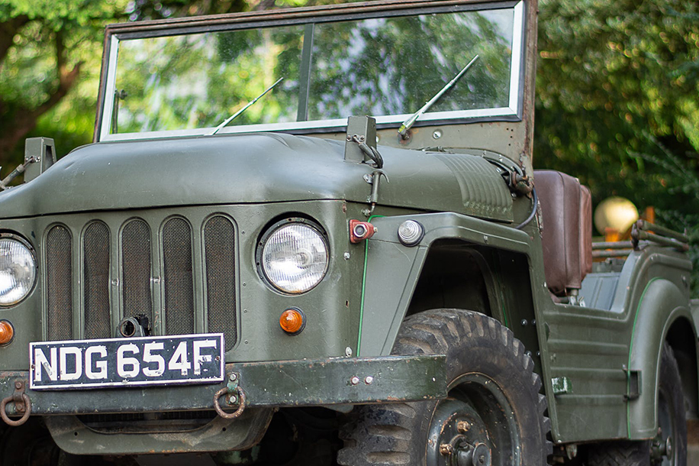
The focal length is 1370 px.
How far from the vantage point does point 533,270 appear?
6101 millimetres

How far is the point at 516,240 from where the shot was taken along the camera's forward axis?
5.85m

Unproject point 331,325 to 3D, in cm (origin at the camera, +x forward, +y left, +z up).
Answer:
(512, 7, -34)

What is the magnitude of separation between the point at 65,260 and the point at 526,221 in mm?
2179

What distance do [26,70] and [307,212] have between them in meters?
19.7

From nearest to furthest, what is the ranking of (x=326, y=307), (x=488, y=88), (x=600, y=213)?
1. (x=326, y=307)
2. (x=488, y=88)
3. (x=600, y=213)

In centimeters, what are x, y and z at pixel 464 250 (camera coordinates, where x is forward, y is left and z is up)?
(576, -48, -7)

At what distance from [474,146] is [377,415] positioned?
6.21 ft

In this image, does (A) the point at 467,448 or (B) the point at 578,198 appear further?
(B) the point at 578,198

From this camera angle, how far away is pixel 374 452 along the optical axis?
16.8 ft

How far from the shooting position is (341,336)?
512cm

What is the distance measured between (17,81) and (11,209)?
1925cm

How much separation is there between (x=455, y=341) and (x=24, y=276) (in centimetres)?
175

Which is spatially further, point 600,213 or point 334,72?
point 600,213

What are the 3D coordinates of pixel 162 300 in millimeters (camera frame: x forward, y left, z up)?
(5266, 718, -260)

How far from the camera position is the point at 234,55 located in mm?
7259

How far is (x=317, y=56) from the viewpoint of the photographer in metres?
6.91

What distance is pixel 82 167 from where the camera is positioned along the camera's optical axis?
18.0ft

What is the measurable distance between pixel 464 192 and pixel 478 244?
0.43m

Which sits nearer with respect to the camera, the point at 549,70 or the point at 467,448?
the point at 467,448

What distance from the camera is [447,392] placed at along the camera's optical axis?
5236 mm

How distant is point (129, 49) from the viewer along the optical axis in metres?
7.48

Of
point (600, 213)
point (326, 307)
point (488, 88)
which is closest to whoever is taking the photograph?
point (326, 307)
